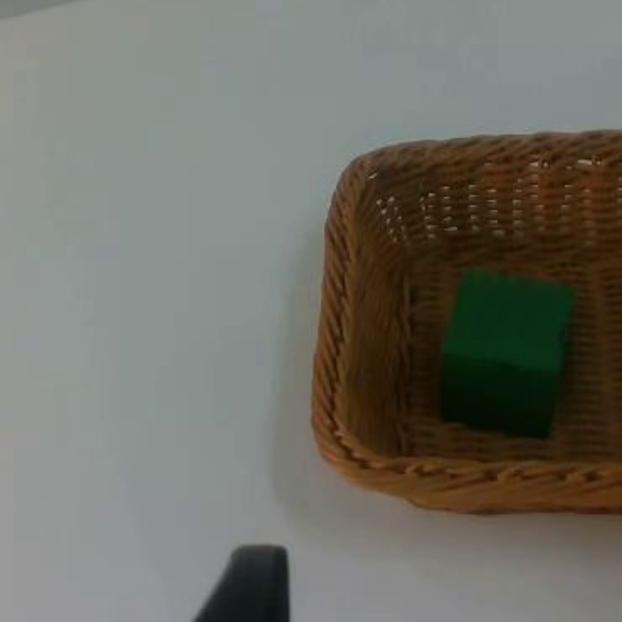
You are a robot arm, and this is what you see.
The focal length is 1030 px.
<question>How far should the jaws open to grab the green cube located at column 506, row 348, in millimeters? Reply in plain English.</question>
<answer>The green cube located at column 506, row 348 is roughly 50 millimeters across.</answer>
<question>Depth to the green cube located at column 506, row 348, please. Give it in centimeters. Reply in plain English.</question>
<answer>Along the camera's viewing axis, the green cube located at column 506, row 348 is 41.9 centimeters out.</answer>
